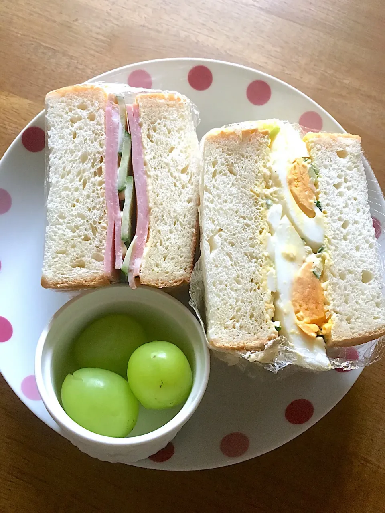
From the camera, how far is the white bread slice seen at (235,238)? That's 0.349 m.
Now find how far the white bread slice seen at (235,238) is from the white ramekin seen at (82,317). Looks like 0.085 m.
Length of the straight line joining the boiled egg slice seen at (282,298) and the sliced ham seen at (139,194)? approx 0.088 m
